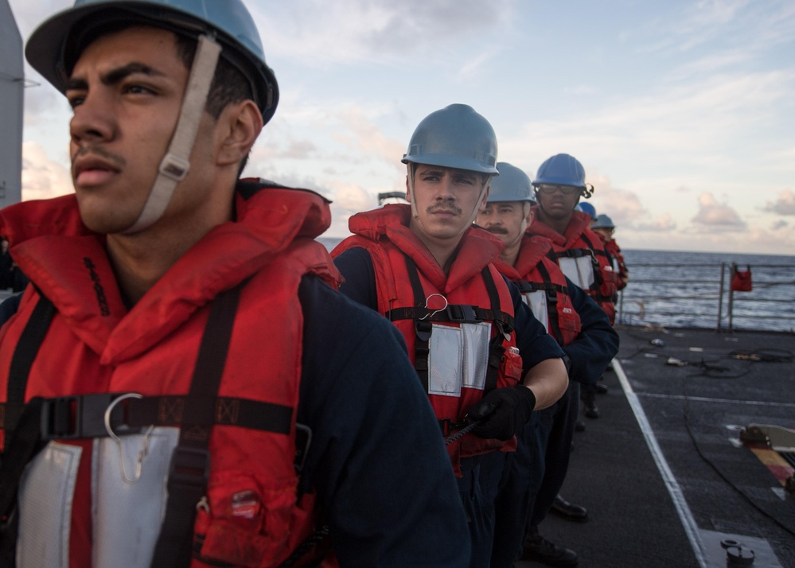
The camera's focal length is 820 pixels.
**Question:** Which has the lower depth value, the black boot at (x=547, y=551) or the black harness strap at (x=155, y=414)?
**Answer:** the black harness strap

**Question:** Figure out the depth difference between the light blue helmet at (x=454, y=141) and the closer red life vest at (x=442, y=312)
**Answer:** about 0.3 m

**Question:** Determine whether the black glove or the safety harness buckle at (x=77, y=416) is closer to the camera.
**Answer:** the safety harness buckle

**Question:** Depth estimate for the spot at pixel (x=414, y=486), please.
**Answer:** about 1.2 m

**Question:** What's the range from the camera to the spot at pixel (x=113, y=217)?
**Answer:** about 1.2 m

